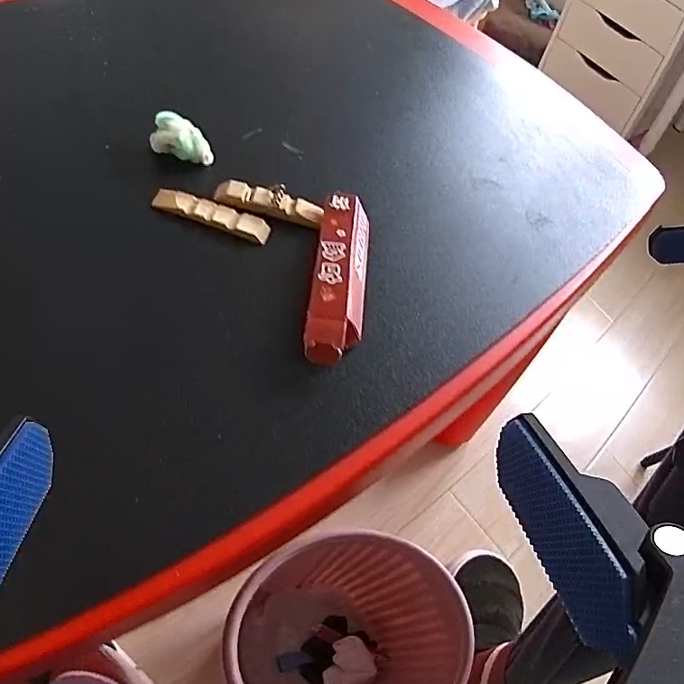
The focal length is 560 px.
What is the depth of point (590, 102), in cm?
139.4
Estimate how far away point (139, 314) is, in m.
0.23
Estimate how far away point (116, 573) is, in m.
0.16
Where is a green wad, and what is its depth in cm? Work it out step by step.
Location: (180, 138)
Opposite edges: (154, 128), (210, 149)
Size in the image = √((210 - 154)² + (149 - 128)²) = 60 px
Physical size ≈ 3.2 cm
Depth = focal length × physical size / size in the image = 560 × 3.2 / 60 = 29.9 cm
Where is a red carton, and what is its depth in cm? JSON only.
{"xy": [337, 278], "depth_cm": 23.9}
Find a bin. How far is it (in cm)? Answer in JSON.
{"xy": [348, 646], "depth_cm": 48.0}
